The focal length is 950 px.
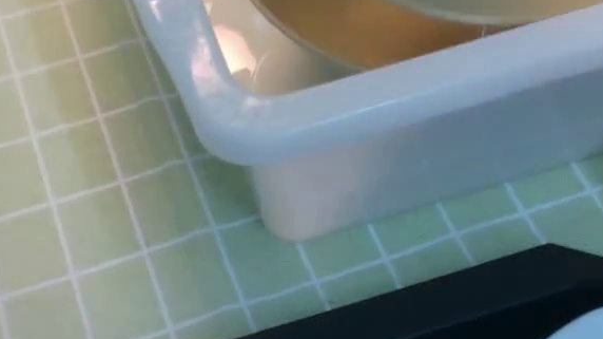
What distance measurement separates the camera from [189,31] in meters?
0.40

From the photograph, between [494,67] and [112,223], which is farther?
[112,223]

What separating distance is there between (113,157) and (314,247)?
0.412ft

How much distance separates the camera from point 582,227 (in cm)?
50.0

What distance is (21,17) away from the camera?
0.59 m

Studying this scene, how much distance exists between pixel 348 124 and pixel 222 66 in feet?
0.18

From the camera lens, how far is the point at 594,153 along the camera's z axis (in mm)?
520

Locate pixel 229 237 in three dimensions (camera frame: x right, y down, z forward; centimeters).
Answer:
(-3.8, 3.5, 49.9)

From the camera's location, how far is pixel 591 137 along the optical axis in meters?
0.50

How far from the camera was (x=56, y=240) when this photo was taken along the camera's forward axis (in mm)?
500

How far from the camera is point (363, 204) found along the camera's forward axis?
0.48 m

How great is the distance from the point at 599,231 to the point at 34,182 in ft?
0.99

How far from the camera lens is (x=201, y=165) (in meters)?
0.53

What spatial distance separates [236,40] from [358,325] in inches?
8.13

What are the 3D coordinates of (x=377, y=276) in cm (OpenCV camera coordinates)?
(3.9, 5.4, 48.5)

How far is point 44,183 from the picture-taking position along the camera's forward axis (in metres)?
0.52

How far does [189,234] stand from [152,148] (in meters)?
0.06

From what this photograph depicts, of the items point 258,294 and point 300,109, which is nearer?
point 300,109

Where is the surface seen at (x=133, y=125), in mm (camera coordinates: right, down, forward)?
(-95, -25, 540)

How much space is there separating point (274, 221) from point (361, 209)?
4.4cm

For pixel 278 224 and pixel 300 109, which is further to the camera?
pixel 278 224
